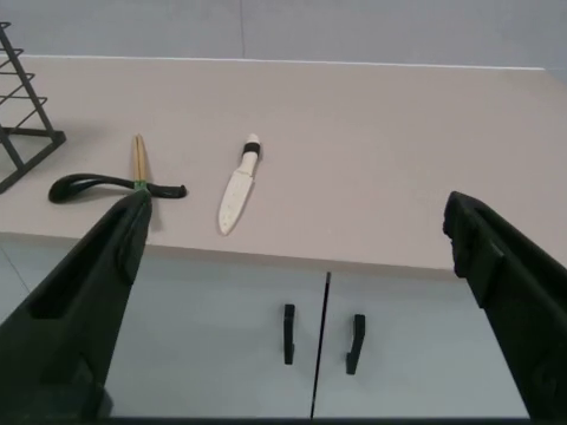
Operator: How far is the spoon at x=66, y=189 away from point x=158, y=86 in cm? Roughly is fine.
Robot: ~38 centimeters
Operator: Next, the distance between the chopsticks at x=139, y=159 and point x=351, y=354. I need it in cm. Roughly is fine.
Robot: ~38 centimeters
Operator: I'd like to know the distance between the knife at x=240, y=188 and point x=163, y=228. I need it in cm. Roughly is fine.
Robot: ~10 centimeters
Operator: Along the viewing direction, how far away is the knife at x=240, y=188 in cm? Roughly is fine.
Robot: ~46 centimeters
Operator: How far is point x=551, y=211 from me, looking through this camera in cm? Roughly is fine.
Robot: ~46 centimeters
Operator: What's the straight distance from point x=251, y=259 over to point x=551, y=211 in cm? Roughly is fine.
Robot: ~36 centimeters
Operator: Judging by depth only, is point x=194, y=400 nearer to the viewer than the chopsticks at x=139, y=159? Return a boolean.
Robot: false
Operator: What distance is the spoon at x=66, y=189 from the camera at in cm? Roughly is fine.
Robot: ~44 centimeters
